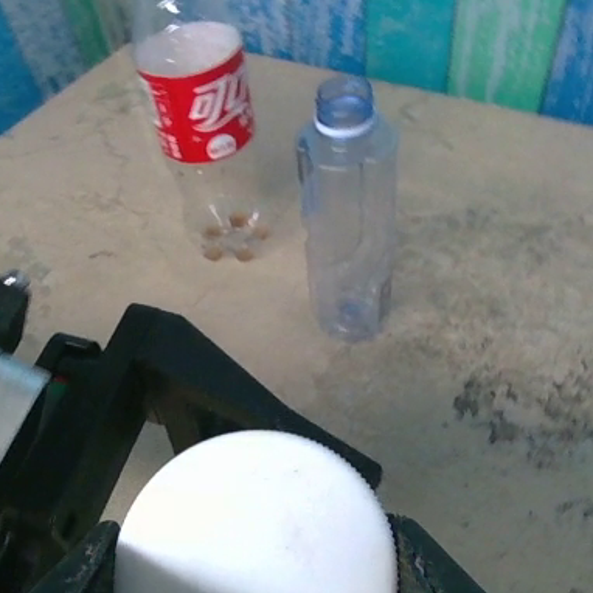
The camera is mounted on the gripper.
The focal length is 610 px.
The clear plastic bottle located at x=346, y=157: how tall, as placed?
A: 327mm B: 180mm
B
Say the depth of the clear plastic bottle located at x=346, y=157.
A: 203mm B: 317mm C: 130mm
B
